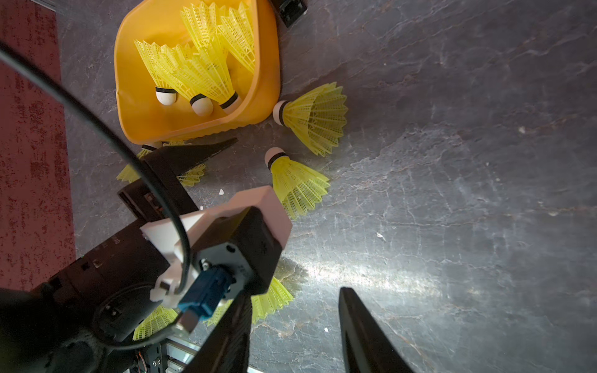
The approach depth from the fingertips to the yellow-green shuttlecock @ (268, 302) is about 89 mm.
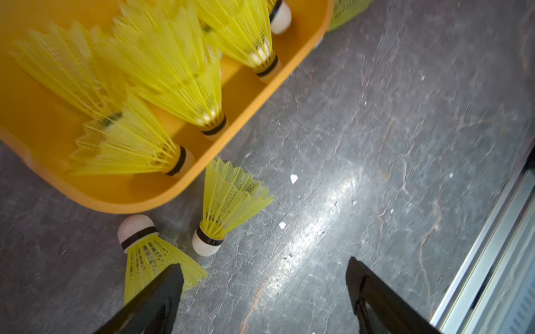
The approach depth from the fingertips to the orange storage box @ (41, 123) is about 69 mm.
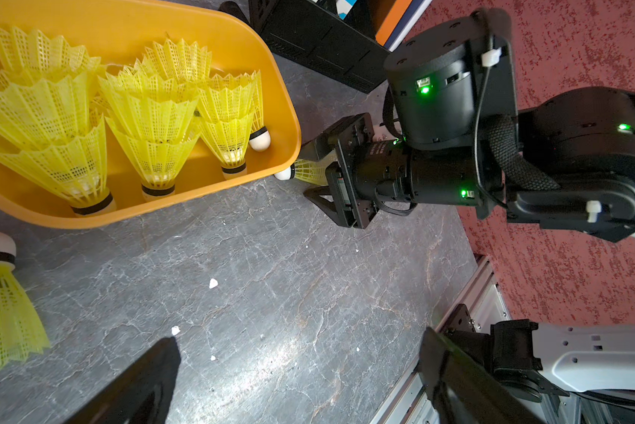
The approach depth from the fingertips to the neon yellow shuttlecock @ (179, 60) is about 201 mm.
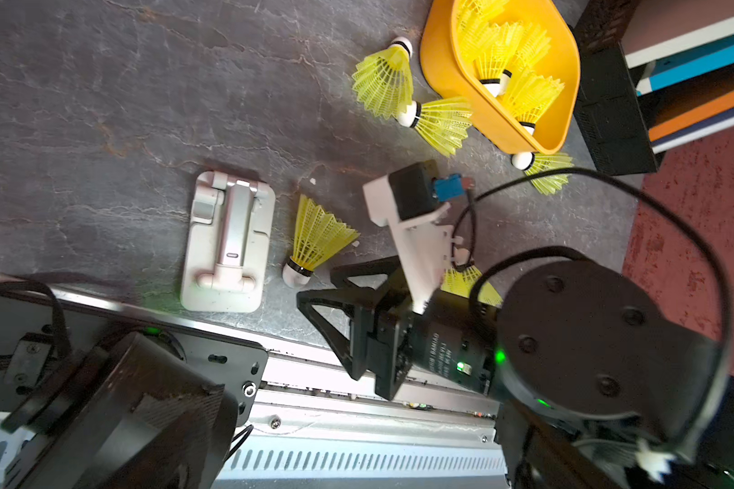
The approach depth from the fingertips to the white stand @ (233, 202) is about 176 mm.
